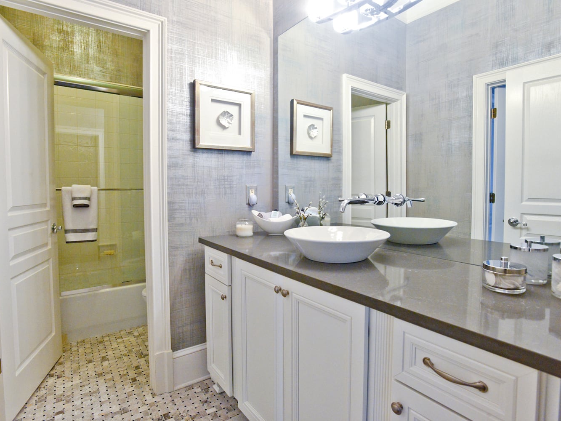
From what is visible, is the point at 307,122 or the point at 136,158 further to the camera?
the point at 136,158

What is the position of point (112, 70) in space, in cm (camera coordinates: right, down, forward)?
(-144, -121, 285)

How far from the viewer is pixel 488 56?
107 centimetres

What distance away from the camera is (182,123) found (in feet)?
5.76

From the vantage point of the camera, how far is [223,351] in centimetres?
160

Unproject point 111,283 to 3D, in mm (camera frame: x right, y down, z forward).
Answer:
(-1416, 615, 2772)

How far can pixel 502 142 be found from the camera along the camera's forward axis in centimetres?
105

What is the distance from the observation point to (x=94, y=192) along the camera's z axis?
2.58 metres

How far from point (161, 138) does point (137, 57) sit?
5.66ft

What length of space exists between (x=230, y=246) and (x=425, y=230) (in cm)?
85

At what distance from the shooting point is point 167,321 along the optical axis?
1.78m

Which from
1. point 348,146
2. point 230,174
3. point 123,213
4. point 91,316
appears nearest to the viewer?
point 348,146

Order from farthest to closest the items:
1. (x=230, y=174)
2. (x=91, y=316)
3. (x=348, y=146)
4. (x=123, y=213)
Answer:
1. (x=123, y=213)
2. (x=91, y=316)
3. (x=230, y=174)
4. (x=348, y=146)

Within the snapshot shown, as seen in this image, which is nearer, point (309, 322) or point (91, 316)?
point (309, 322)

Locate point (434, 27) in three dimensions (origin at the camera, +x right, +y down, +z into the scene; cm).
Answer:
(59, -70, 124)

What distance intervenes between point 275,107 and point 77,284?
84.0 inches

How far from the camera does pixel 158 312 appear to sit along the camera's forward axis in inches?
69.3

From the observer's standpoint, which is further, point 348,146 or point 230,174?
point 230,174

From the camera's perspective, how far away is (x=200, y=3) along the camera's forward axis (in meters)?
1.79

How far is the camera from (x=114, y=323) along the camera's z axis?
8.43 ft

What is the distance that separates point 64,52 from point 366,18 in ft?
7.90

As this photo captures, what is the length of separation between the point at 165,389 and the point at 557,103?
207 centimetres

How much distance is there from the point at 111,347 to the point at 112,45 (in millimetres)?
2432
